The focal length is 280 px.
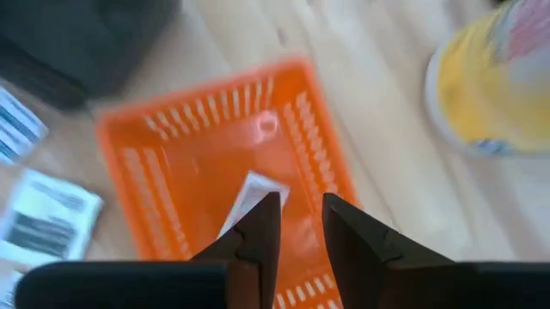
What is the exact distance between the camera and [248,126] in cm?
19.8

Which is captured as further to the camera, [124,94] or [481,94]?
[124,94]

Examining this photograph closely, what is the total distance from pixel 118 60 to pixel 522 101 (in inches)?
9.33

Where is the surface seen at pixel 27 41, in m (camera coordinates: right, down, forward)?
(-0.159, -0.073, 0.178)

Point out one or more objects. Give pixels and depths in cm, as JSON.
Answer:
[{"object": "orange basket", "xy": [215, 163], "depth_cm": 19.3}]

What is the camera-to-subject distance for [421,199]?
0.721 ft

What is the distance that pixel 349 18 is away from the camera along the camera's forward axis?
8.44 inches

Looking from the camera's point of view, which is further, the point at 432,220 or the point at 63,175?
the point at 432,220

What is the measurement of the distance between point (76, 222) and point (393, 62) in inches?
10.01

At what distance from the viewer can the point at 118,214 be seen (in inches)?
7.27

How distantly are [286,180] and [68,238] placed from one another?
148mm

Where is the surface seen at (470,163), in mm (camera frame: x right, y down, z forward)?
(160, 7, 227)

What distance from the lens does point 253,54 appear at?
0.662 feet

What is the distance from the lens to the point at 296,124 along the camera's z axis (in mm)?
196

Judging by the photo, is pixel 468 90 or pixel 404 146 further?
pixel 404 146

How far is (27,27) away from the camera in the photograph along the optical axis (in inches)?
7.01

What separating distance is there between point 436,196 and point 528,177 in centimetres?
8.8

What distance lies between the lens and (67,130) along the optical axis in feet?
0.594
